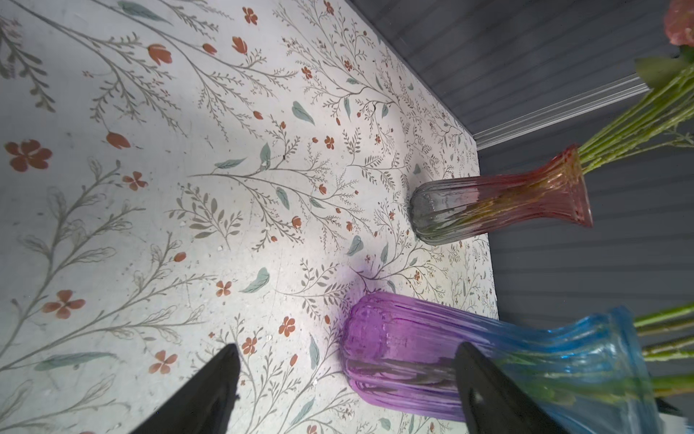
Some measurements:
[request] Depth-wise, which is further back, the surface at (x=405, y=62) or the surface at (x=154, y=60)?
[reply] The surface at (x=405, y=62)
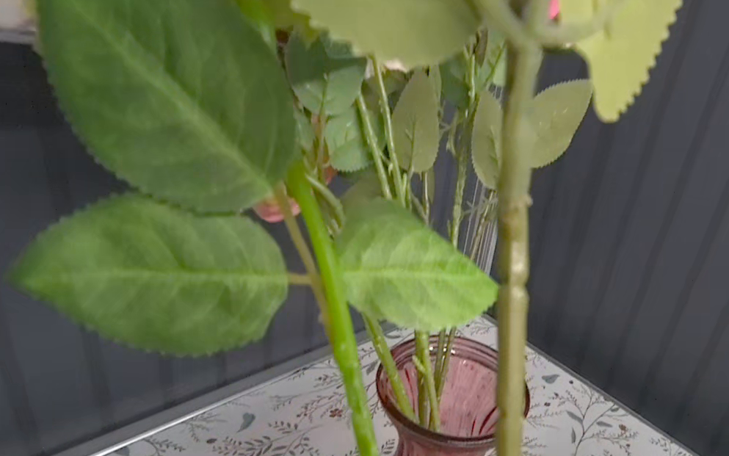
[request] Depth-wise, which is further back, the surface at (x=60, y=404) or the surface at (x=263, y=120)?
[reply] The surface at (x=60, y=404)
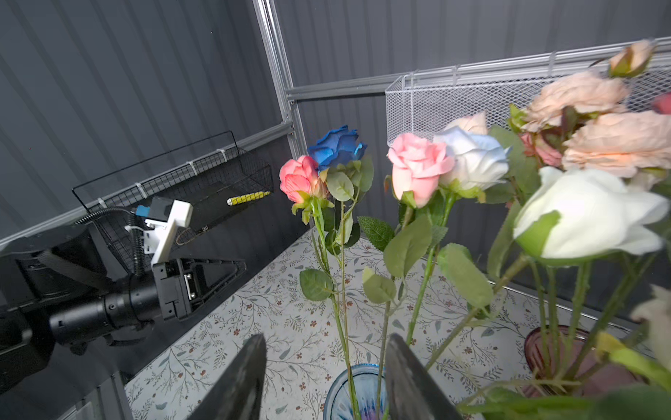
[request] Depth-wise, which is further back, the surface at (x=326, y=155) or the surface at (x=82, y=211)?
[reply] The surface at (x=82, y=211)
